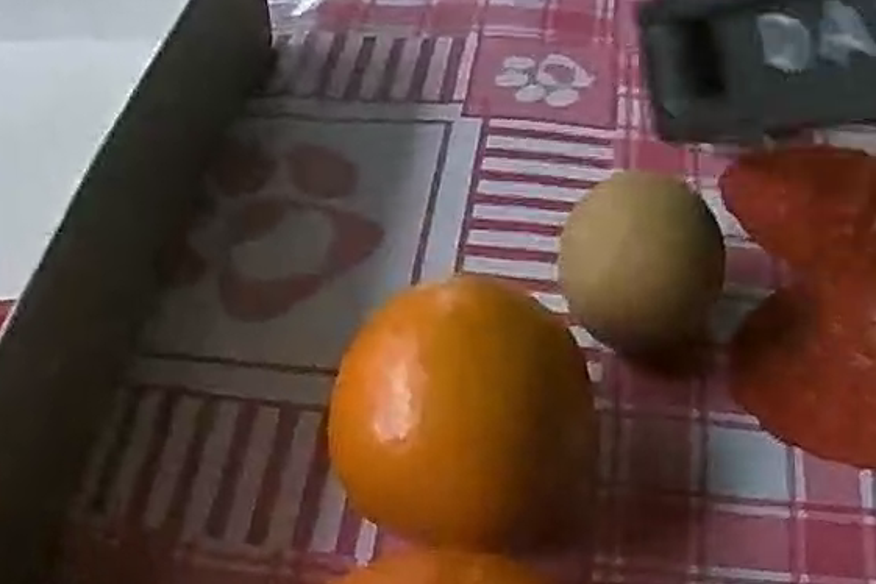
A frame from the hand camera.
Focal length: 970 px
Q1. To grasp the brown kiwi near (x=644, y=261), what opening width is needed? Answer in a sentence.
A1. A grasp on the brown kiwi near (x=644, y=261) requires a jaw opening of about 1.0 inches.

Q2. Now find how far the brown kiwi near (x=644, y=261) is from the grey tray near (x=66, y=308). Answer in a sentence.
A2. The vector from the grey tray near (x=66, y=308) to the brown kiwi near (x=644, y=261) has a length of 3.3 inches.

